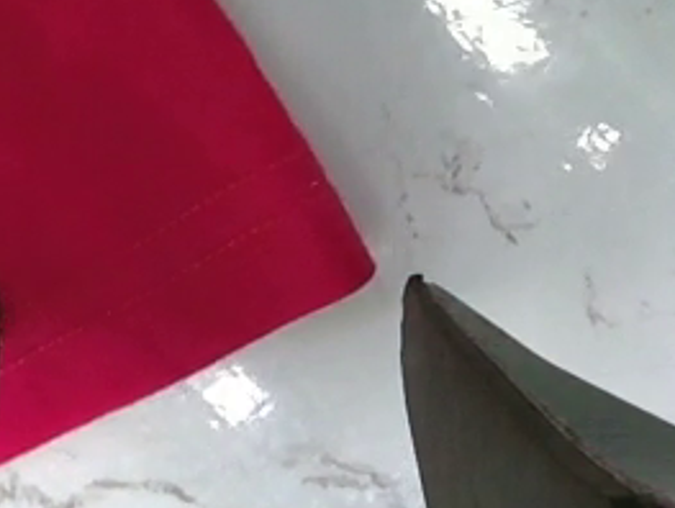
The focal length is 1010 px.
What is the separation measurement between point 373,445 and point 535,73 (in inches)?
2.60

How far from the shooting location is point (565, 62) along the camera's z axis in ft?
0.48

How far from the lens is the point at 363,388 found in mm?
166

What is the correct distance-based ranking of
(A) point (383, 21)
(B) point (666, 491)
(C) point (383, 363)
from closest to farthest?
(B) point (666, 491) → (A) point (383, 21) → (C) point (383, 363)

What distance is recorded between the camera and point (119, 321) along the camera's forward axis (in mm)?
154

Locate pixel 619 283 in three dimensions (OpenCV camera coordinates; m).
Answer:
(0.043, 0.004, 0.163)

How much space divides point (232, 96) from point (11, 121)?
0.03 meters

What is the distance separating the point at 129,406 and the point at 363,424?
0.125 ft

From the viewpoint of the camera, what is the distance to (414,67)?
0.474 ft

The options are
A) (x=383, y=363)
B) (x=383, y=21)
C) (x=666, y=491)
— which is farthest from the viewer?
(x=383, y=363)

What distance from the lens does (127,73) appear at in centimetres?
13.8

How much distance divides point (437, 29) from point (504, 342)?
0.05 metres

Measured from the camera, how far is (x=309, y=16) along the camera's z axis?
0.14 meters

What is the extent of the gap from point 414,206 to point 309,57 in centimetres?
2.8

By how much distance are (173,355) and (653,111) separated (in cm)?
8.1

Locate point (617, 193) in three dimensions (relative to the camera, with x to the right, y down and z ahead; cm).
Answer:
(4.2, -0.9, 15.7)

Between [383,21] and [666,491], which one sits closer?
[666,491]

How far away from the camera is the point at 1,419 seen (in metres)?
0.16

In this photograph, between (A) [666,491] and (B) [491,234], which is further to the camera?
(B) [491,234]

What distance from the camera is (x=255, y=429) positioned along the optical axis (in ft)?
0.55

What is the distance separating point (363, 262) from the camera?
15.5 centimetres

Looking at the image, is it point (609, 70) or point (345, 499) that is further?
point (345, 499)

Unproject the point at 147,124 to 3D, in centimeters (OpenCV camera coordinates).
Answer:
(-2.7, -1.9, 14.1)
